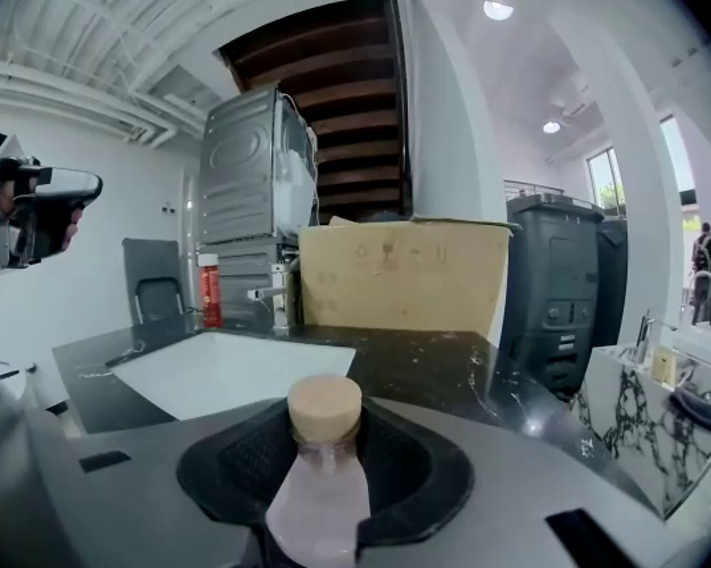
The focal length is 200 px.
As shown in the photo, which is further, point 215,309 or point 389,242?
point 215,309

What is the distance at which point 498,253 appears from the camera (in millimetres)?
420

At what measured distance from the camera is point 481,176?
0.619m

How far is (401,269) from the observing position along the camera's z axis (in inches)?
18.39

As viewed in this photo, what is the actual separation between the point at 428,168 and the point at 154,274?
266.2 centimetres

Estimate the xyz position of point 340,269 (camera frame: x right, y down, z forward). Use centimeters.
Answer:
(-3.6, -3.7, 50.1)

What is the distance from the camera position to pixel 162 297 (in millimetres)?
1490

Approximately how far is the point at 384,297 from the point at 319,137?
6.065 ft

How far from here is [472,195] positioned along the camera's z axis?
0.698 m

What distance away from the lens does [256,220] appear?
32.06 inches

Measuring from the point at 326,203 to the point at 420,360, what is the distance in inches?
92.63

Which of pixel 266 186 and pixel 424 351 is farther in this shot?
pixel 266 186

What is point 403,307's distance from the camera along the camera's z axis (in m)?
0.490

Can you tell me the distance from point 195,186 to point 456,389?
10.373 ft

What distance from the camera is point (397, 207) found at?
2390 mm

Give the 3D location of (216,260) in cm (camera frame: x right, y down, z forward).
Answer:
(-42.0, -7.8, 52.4)

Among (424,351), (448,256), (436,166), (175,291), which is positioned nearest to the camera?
(424,351)

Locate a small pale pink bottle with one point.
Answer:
(318, 495)
